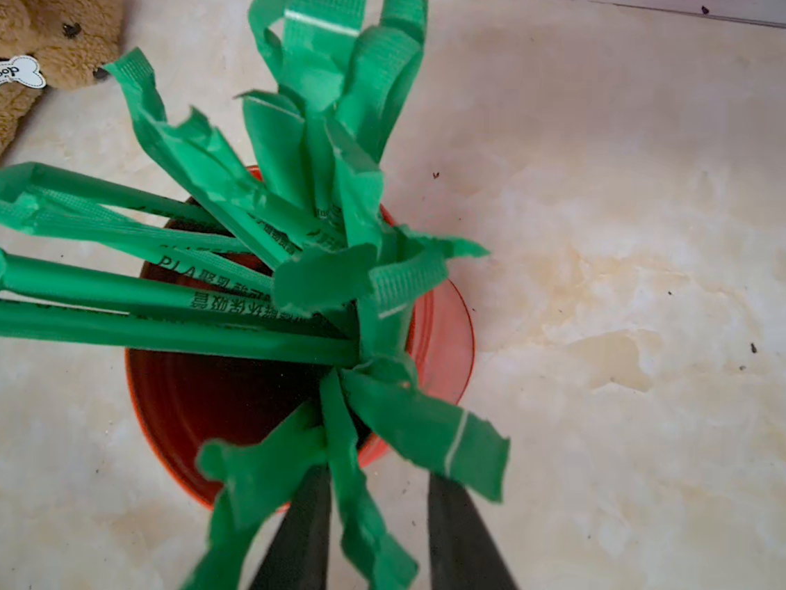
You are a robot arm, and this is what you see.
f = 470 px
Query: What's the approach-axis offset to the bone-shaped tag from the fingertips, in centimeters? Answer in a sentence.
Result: The remaining forward travel before the fingers are even with the bone-shaped tag is 33.2 cm.
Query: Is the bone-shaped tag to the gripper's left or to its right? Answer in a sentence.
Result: Relative to the gripper, the bone-shaped tag is on the left.
